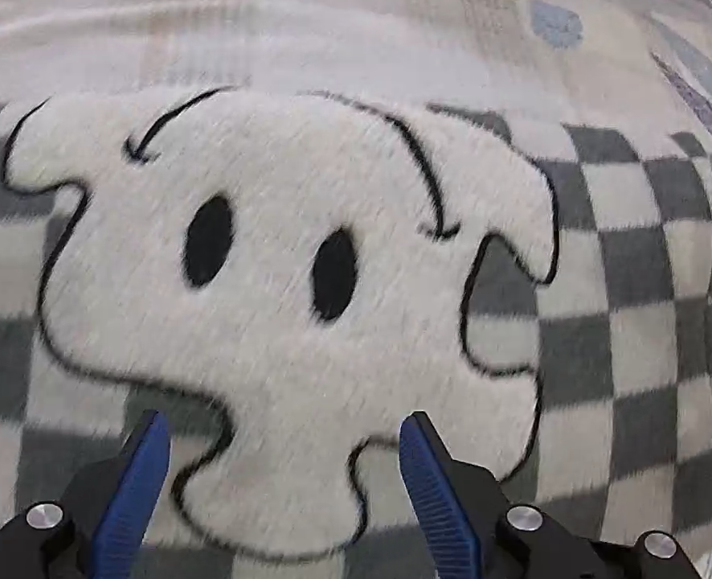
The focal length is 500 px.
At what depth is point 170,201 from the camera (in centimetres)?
20.1

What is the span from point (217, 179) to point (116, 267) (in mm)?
59

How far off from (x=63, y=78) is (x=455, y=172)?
255mm

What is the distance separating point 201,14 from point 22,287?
9.46 inches

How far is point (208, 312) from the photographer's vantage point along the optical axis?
19.6 cm

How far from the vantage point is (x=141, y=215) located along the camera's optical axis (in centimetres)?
19.7

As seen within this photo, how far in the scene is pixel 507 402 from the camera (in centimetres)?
22.4

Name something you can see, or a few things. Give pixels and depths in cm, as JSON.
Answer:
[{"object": "bed sheet", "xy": [124, 5], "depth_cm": 29.8}]

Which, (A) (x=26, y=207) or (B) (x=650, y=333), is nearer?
(A) (x=26, y=207)

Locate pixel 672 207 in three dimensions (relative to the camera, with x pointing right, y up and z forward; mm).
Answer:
(199, 51, 258)

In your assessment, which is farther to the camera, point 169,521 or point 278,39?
point 278,39

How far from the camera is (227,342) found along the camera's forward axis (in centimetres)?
19.6

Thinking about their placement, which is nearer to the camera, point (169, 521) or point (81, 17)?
point (169, 521)

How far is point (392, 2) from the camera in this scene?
34.5cm

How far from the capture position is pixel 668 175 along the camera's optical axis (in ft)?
0.87

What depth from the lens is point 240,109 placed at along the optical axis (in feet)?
0.71

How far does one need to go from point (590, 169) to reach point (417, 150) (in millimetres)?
114

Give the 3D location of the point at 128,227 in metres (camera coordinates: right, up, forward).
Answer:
(-0.097, 0.027, 0.195)
